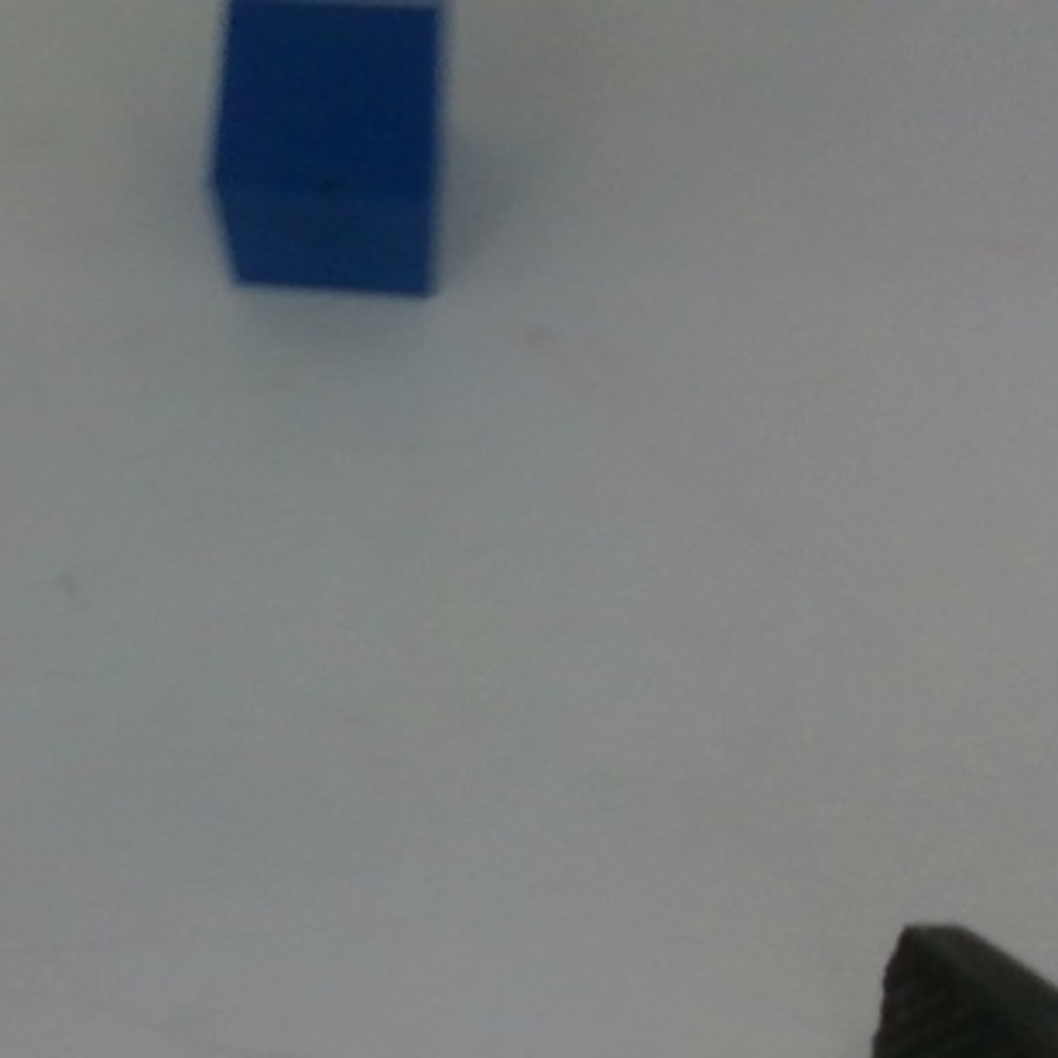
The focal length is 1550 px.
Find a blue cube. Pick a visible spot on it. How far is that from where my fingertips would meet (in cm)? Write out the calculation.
Where the fingertips would meet: pixel (408, 1025), depth ~ 11.9 cm
Blue cube: pixel (326, 172), depth ~ 32.6 cm
Ahead = object depth - fingertip depth = 32.6 - 11.9 = 20.7 cm
Right of the fingertips ~ -0.6 cm
Down from the fingertips ~ -12.4 cm
Total distance = sqrt(ahead**2 + right**2 + down**2) = sqrt(20.7**2 + (-0.6)**2 + (-12.4)**2) = 24.1 cm
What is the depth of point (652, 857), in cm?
34.3
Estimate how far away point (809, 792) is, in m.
0.346
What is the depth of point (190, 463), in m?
0.362
